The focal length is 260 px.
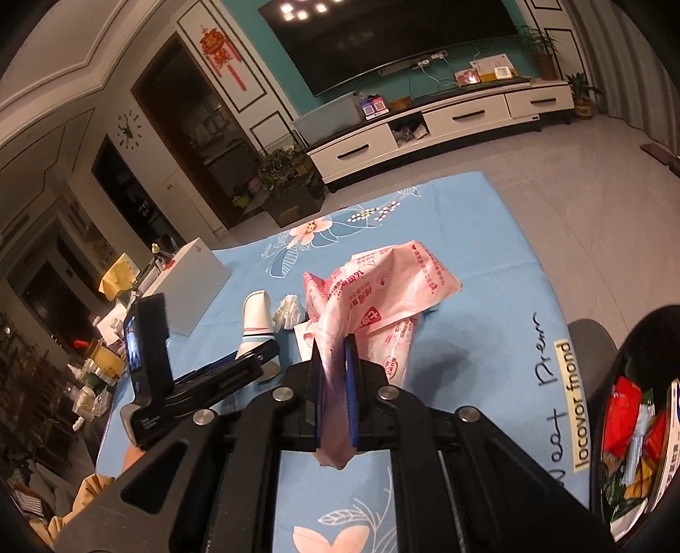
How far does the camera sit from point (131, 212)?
3.123m

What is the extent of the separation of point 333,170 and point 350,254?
155.0 cm

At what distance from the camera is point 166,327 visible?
0.564 feet

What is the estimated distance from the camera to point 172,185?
245.6 centimetres

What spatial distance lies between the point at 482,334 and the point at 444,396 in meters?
0.063

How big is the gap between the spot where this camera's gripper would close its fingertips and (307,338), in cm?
2.3

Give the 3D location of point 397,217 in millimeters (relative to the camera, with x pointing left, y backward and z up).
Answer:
(-97, -404, 95)

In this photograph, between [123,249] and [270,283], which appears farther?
[123,249]

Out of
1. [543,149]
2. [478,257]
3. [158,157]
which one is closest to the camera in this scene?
[478,257]

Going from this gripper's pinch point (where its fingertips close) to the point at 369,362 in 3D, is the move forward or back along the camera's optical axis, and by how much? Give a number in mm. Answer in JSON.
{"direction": "back", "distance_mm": 32}

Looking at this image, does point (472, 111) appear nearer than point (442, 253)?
No

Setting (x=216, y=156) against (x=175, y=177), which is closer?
(x=175, y=177)

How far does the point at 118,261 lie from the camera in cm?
65.7

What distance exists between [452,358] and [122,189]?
4702 mm

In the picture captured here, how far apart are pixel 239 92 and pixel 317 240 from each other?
6.693ft

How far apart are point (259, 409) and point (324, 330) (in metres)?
0.046

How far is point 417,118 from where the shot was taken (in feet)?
4.725

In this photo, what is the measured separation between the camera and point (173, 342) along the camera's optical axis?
1.602 feet

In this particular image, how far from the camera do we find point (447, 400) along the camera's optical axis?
17.7 centimetres

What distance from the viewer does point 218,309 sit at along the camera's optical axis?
0.482 m

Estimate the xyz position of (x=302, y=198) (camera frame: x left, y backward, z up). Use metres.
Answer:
(0.236, -1.742, 0.538)

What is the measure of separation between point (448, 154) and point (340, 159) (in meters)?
0.746

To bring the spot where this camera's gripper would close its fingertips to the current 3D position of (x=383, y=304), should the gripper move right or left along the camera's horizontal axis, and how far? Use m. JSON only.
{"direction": "right", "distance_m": 0.023}

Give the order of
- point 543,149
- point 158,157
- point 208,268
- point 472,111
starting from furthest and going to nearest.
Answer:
point 158,157, point 472,111, point 543,149, point 208,268

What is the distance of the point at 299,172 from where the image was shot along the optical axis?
6.332 feet

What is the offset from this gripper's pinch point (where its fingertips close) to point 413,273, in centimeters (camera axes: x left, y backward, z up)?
(-4.0, -0.6, 3.8)

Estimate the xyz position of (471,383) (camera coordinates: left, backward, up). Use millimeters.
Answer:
(-107, -176, -85)
